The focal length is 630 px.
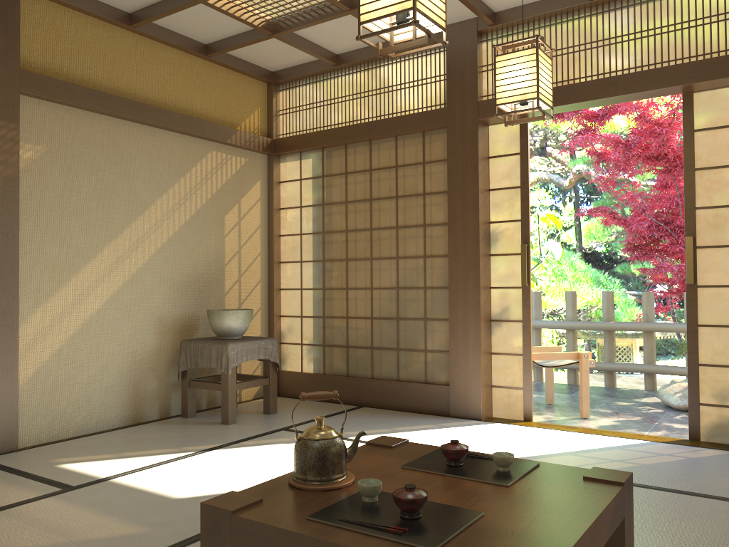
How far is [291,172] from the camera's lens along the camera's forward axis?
5.83 m

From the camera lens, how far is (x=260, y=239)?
19.0 feet

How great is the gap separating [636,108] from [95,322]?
521cm

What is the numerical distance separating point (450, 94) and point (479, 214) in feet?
3.14

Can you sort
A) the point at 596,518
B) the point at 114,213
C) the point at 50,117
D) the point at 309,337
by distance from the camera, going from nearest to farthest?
the point at 596,518 < the point at 50,117 < the point at 114,213 < the point at 309,337

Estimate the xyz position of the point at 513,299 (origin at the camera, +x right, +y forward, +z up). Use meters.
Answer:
(1.12, 4.73, -0.19)

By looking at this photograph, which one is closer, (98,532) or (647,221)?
(98,532)

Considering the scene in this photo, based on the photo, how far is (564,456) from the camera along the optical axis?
11.9 feet

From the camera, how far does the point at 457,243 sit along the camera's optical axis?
15.7 feet

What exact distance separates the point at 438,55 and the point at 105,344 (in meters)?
3.32

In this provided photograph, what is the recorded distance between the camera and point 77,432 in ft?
14.0

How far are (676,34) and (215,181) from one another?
11.8 ft

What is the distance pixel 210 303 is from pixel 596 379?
16.9 feet

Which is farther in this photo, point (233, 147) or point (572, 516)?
point (233, 147)

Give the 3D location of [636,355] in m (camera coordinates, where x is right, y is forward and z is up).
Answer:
(4.26, 9.90, -1.28)

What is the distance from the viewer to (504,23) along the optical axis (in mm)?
4597

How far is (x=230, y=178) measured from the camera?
548 centimetres

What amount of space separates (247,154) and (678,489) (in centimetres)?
423

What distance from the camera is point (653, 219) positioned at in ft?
22.2

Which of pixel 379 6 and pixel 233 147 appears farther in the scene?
pixel 233 147

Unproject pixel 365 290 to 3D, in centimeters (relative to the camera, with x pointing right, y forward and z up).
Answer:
(1, 535, -15)

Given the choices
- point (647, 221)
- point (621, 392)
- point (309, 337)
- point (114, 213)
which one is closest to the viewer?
point (114, 213)

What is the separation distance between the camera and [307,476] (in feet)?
6.61
